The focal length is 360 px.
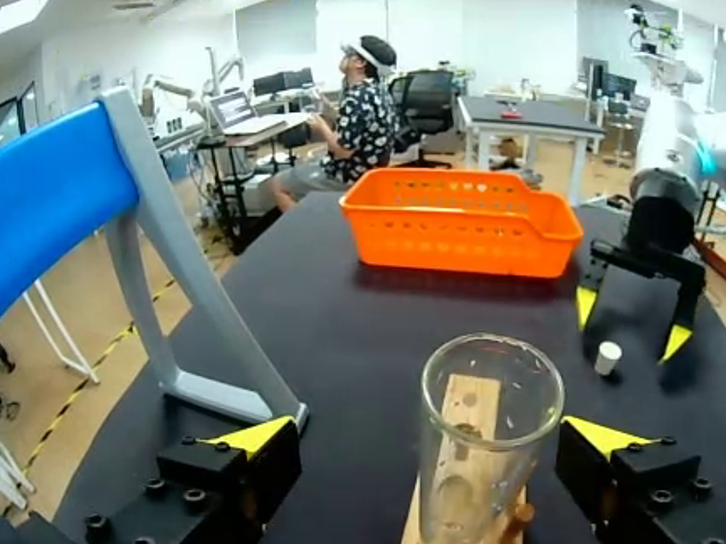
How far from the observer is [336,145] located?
169.0 centimetres

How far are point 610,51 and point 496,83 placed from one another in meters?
1.814

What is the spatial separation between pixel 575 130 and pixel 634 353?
5.027 ft

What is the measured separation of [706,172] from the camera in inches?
10.61

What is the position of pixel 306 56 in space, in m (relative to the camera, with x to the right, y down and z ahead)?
(-1.025, -3.393, 4.865)

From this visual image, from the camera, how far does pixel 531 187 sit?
202.5cm

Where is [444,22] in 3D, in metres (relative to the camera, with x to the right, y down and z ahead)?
(0.942, -3.470, 3.951)

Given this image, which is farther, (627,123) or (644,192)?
(627,123)

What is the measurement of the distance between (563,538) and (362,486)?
0.147 metres

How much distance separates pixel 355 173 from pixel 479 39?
3798 millimetres

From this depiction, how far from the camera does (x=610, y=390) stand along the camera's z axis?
249 mm

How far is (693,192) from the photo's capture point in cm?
22.2

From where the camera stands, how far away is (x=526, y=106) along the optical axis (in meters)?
1.939

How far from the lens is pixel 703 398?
206 mm

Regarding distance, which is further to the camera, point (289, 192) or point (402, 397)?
point (289, 192)

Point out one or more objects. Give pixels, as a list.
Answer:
- upright test tube (488, 452)

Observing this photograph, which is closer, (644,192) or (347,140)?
(644,192)

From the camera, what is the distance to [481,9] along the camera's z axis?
3.687 meters
